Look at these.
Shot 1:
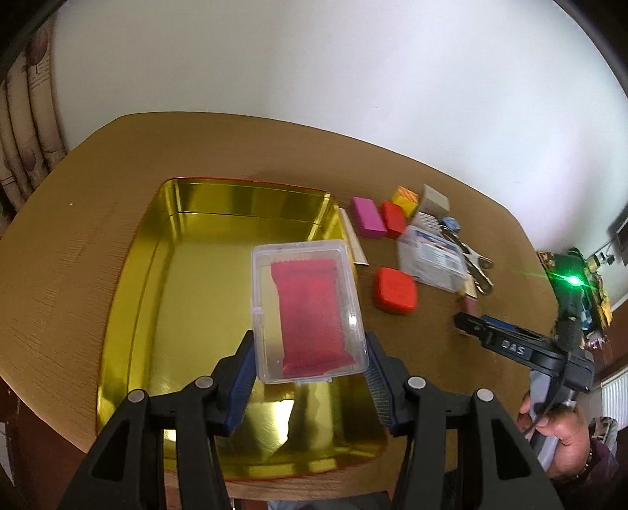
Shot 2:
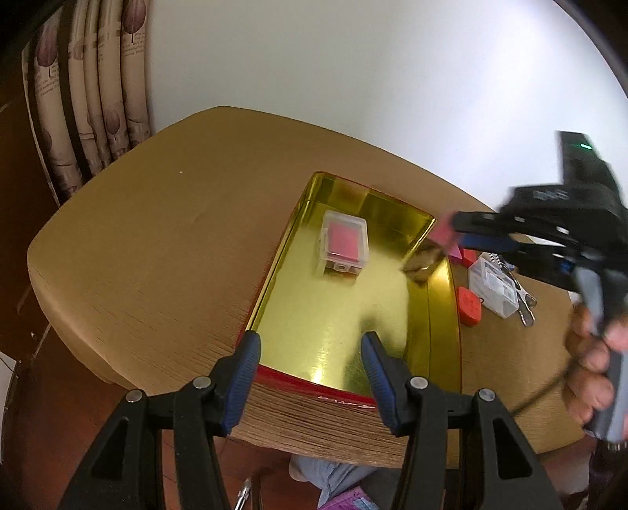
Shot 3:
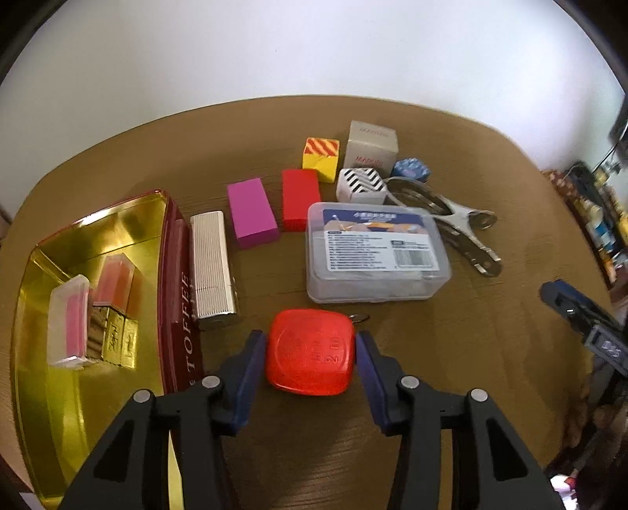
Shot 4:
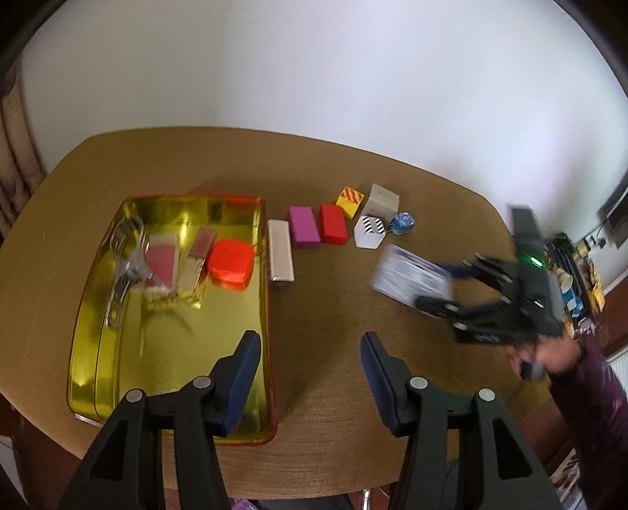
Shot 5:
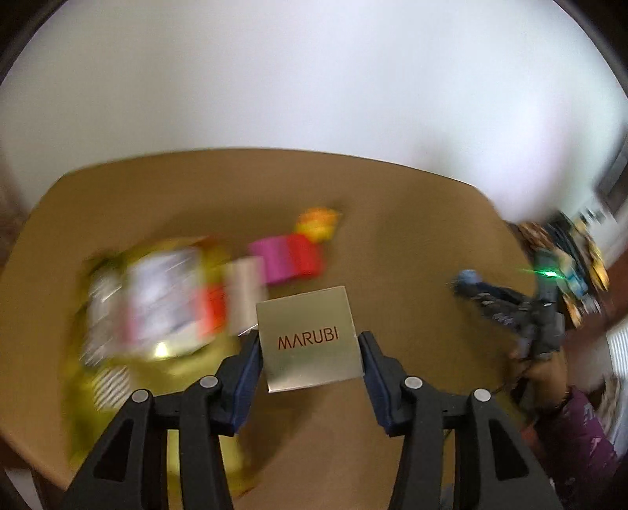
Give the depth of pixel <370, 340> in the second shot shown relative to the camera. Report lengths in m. 0.102 meters
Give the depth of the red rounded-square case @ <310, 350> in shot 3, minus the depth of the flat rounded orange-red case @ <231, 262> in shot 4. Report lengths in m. -0.129 meters
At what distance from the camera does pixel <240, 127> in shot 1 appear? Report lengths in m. 0.382 meters
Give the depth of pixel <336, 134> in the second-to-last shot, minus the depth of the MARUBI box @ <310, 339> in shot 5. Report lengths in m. 0.383 meters
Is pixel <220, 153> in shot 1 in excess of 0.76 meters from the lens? no
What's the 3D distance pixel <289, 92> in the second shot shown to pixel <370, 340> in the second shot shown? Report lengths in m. 0.610 meters
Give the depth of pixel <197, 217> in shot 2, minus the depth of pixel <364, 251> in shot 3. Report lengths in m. 0.125 meters
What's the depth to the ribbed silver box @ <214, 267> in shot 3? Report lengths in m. 0.142 meters
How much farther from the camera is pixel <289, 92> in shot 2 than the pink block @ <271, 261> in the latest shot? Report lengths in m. 0.207 meters
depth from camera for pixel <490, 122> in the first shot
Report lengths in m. 0.392 meters
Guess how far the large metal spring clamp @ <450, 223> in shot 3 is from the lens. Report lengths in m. 0.185 meters
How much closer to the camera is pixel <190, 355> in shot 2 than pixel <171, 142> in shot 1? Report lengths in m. 0.134 meters
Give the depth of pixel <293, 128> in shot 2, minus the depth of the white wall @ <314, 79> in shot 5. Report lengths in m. 0.122 meters
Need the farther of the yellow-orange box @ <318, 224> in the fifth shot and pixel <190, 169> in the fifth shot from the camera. pixel <190, 169> in the fifth shot
